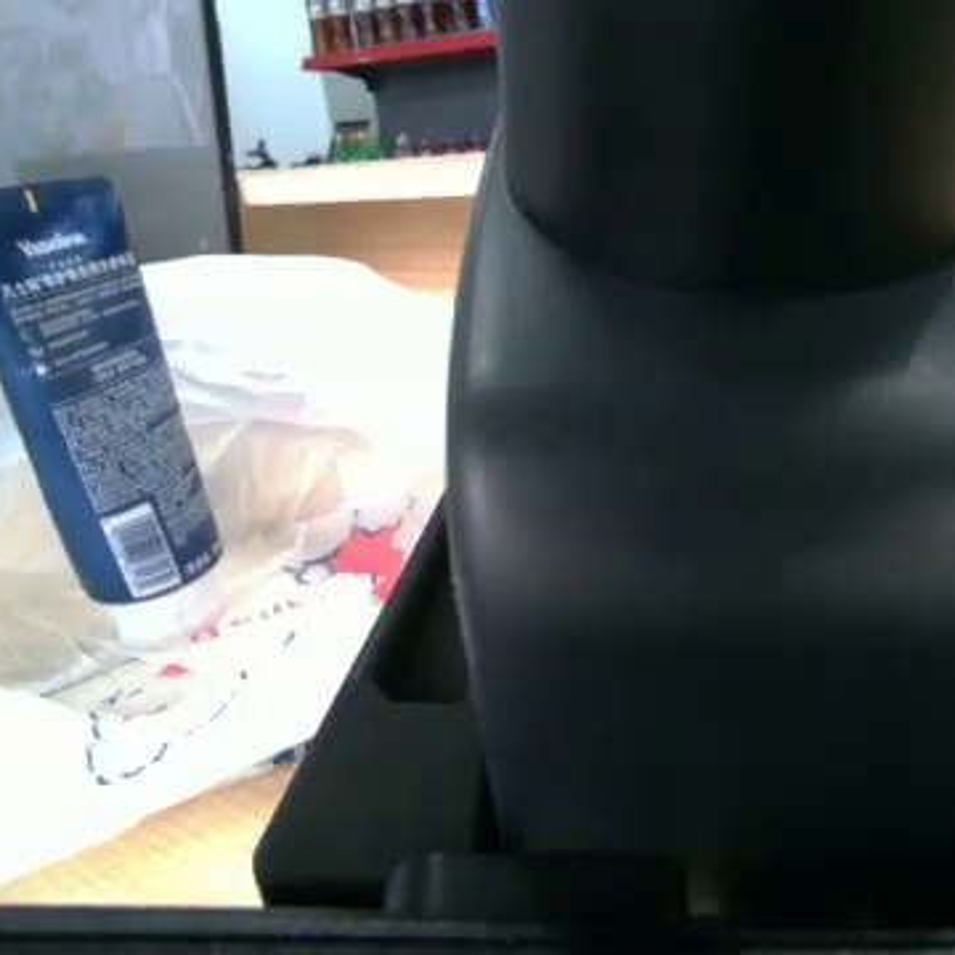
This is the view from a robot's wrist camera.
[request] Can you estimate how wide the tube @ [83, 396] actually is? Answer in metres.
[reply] 0.064 metres
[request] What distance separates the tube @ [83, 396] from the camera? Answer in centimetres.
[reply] 33.0 centimetres
